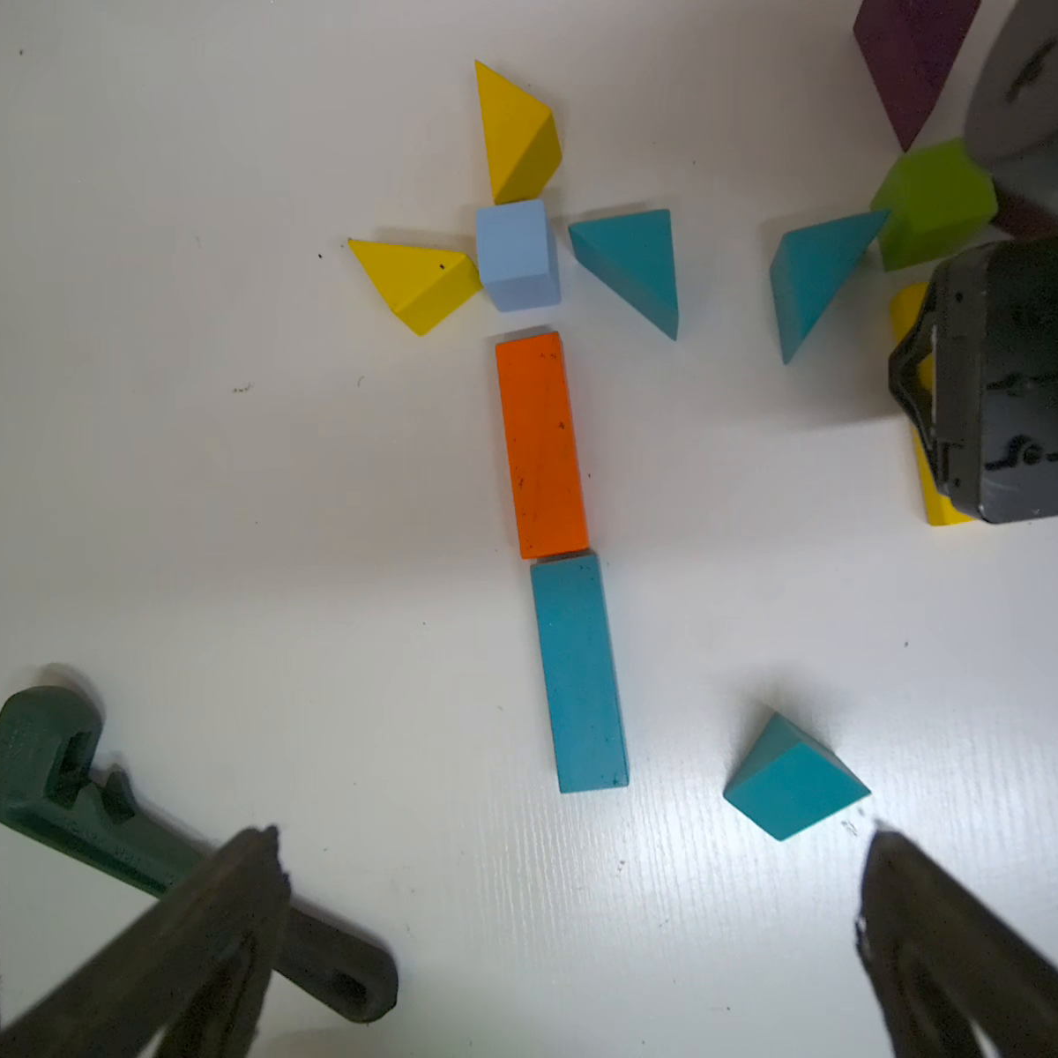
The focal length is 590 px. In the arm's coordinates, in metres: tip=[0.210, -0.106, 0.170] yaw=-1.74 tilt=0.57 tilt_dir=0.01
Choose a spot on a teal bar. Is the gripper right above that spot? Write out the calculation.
Teal bar: at (577, 674)
Going straight down, the gripper lands at: (612, 692)
Gap right in the picture ≈ -0.014 m
Gap up in the picture ≈ 0.007 m
Picture right, in the arm's axes = (cos(yaw), sin(yaw)) = (cos(-1.74), sin(-1.74)) = (-0.168, -0.986)
Picture up, in the arm's axes = (-sin(yaw), cos(yaw)) = (0.986, -0.168)
Move = gap right · picture right + gap up · picture up = -0.014 · (-0.168, -0.986) + 0.007 · (0.986, -0.168) = (0.009, 0.013) m
Target = tip + move = (0.210, -0.106) + (0.009, 0.013) = (0.219, -0.093) m
Distance to move = √(0.009² + 0.013²) = 0.016 m
Lined up (within 0.02 m)? 0.016 < 0.02, so yes
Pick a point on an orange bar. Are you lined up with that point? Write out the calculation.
Orange bar: at (541, 443)
Going straight down, the gripper lands at: (612, 692)
Gap right in the picture ≈ -0.029 m
Gap up in the picture ≈ 0.098 m
Picture right, in the arm's axes = (cos(yaw), sin(yaw)) = (cos(-1.74), sin(-1.74)) = (-0.168, -0.986)
Picture up, in the arm's axes = (-sin(yaw), cos(yaw)) = (0.986, -0.168)
Move = gap right · picture right + gap up · picture up = -0.029 · (-0.168, -0.986) + 0.098 · (0.986, -0.168) = (0.102, 0.012) m
Target = tip + move = (0.210, -0.106) + (0.102, 0.012) = (0.312, -0.094) m
Distance to move = √(0.102² + 0.012²) = 0.103 m
Lined up (within 0.02 m)? 0.103 ≥ 0.02, so no
